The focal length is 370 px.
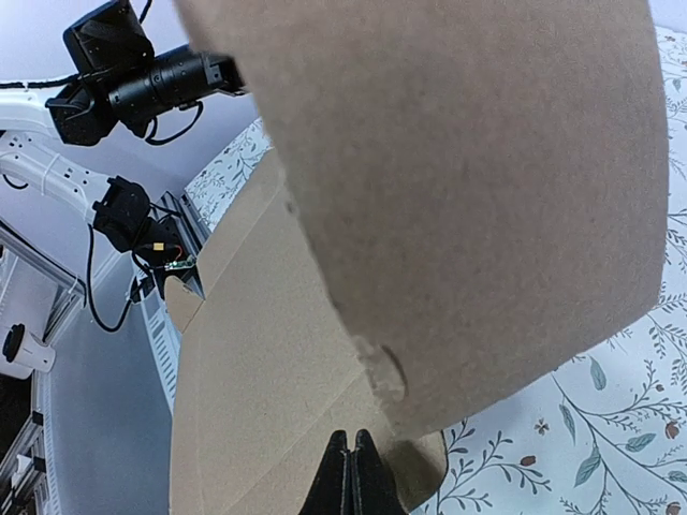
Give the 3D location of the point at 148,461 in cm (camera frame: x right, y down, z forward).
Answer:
(-23.1, 24.3, 34.1)

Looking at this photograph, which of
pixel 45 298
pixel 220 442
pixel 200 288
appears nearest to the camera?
pixel 220 442

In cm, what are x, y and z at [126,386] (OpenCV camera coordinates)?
(-30.9, 18.5, 43.1)

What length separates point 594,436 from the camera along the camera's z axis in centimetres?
18.9

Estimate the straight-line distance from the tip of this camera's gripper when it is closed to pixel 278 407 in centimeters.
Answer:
9.3

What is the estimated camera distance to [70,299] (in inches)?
27.49

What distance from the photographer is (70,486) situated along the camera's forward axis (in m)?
0.379

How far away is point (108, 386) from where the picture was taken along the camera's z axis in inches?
17.82

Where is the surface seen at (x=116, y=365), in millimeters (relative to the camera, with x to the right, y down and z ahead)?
(-350, 169, 469)

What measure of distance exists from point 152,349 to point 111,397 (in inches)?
4.55

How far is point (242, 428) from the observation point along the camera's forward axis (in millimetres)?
191

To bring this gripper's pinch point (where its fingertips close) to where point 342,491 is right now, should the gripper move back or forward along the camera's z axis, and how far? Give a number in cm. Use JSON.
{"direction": "back", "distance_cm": 2.8}

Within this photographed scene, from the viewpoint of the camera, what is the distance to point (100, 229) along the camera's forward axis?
1.454ft

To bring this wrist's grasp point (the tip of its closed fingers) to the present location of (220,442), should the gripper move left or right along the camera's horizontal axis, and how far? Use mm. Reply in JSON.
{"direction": "left", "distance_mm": 80}

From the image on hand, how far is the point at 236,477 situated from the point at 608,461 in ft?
0.775

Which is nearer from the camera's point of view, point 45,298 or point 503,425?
point 503,425

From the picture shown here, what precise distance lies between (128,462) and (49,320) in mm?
623

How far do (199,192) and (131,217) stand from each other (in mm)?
190

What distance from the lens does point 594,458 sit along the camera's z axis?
18.0 cm

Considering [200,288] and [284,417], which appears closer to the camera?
[284,417]

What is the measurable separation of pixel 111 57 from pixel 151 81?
46 millimetres

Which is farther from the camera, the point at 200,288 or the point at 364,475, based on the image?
the point at 200,288

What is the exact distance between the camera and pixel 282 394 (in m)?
0.179

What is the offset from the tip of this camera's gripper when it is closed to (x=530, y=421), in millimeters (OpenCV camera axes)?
(130, 64, 124)

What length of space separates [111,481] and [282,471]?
400 millimetres

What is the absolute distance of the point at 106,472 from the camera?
0.361 meters

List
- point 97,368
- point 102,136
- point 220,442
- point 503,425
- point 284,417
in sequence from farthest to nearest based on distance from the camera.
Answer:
point 97,368
point 102,136
point 503,425
point 220,442
point 284,417
